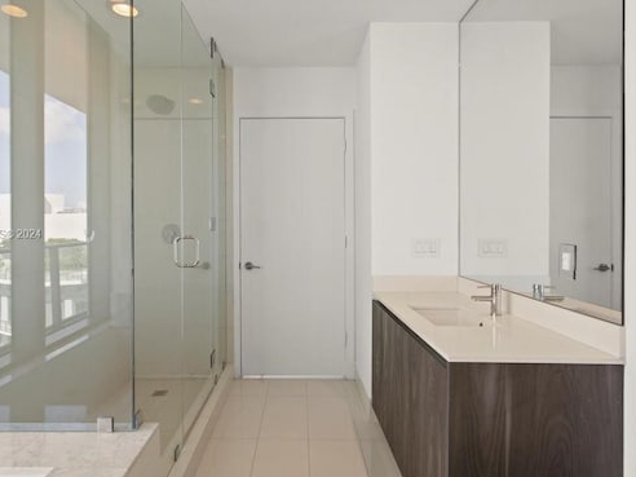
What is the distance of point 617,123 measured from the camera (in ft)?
5.00

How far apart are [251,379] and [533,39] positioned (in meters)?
3.10

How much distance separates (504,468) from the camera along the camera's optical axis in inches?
59.6

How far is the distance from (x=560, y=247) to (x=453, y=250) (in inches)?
44.2

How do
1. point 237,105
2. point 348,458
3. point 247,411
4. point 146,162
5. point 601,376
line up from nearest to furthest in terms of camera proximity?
point 601,376
point 146,162
point 348,458
point 247,411
point 237,105

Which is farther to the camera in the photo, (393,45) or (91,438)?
(393,45)

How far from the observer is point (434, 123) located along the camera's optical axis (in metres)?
2.98

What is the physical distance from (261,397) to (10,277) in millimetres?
2289

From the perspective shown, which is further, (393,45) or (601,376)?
(393,45)

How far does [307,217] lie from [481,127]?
1693mm

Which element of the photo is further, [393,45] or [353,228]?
[353,228]

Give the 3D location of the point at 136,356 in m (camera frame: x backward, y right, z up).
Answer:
(-1.76, -0.70, -0.45)

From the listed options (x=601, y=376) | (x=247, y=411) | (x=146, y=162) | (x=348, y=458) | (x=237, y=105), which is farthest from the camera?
(x=237, y=105)

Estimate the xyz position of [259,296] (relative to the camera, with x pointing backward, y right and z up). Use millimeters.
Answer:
(-3929, -500, -491)

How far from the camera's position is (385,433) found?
8.46 feet

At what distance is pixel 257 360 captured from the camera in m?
3.92

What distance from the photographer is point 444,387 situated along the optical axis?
1.58 m

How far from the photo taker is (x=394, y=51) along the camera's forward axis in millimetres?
2971

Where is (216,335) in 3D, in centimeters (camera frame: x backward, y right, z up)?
(-354, -78, -74)

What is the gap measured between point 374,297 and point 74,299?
1.80 meters

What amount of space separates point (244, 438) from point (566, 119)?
7.76 feet

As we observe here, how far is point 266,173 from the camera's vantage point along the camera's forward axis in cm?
392

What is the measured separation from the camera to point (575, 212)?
1.78 meters
